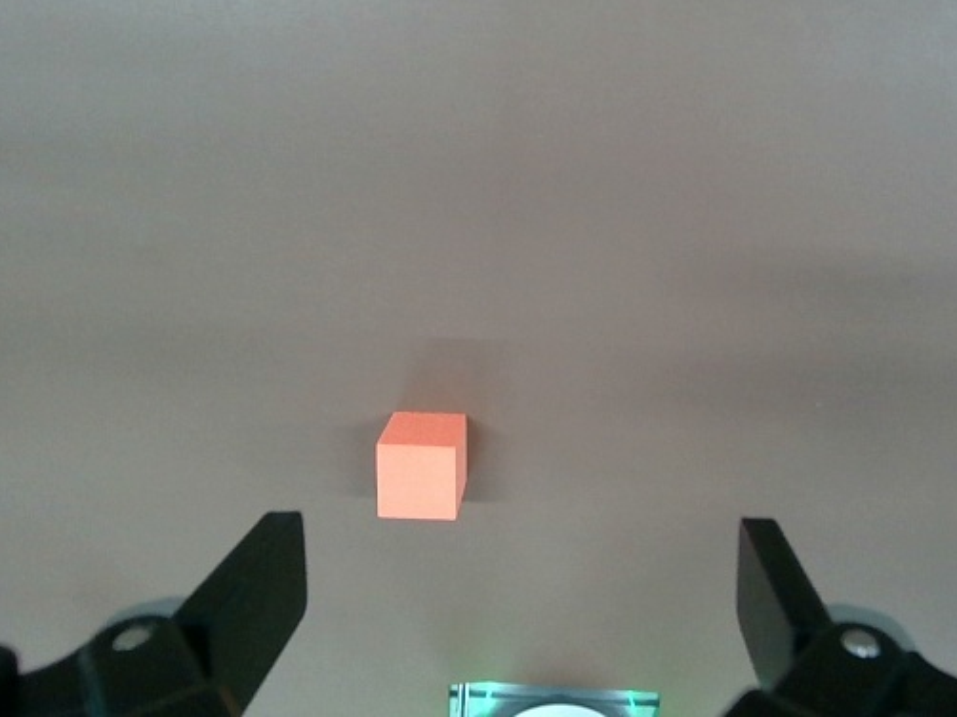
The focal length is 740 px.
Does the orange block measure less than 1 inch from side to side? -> no
